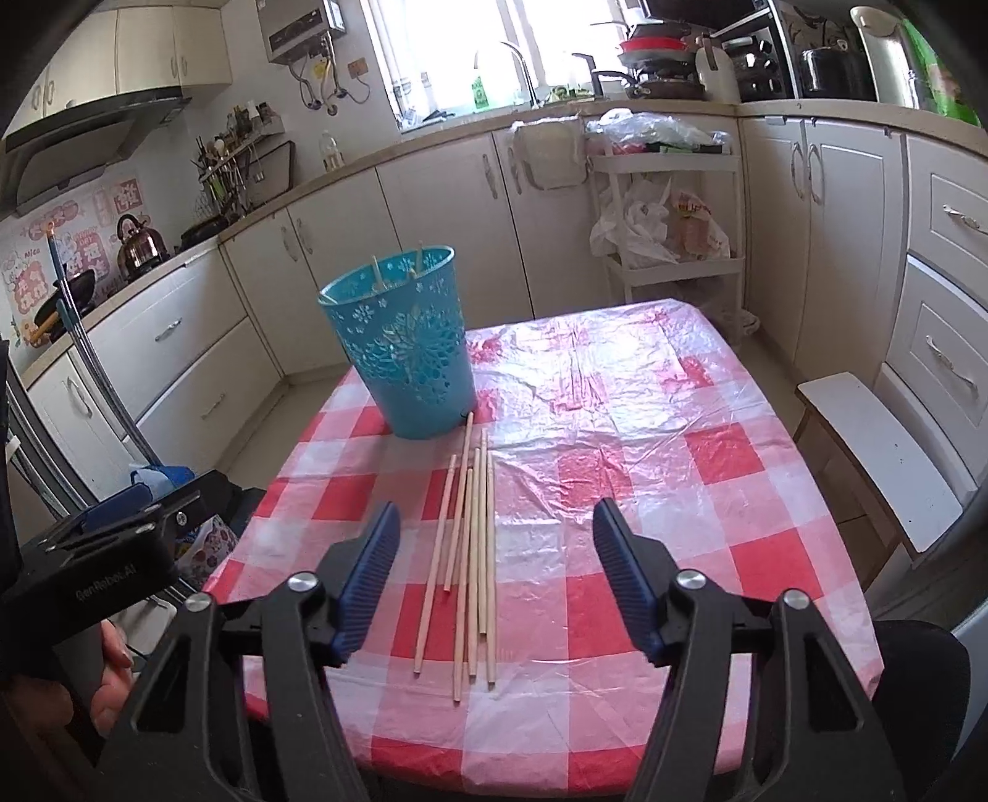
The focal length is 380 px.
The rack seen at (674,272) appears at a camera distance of 81 cm.
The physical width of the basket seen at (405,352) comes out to 11 cm.
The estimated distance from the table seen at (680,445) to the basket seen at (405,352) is 24 cm.
